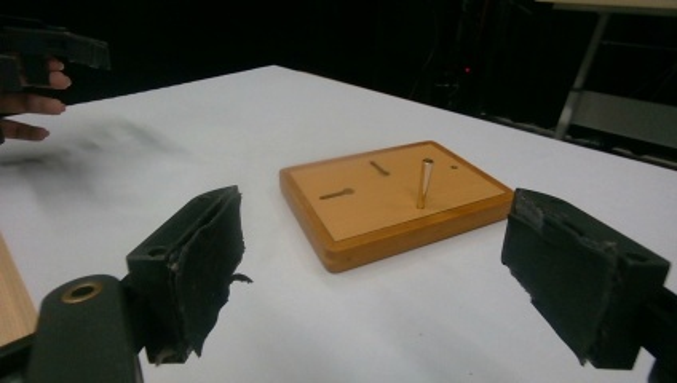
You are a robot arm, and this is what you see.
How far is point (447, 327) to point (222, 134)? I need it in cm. 34.3
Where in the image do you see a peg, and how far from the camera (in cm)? (427, 182), 26.2 centimetres
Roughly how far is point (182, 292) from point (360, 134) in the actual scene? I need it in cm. 38.8
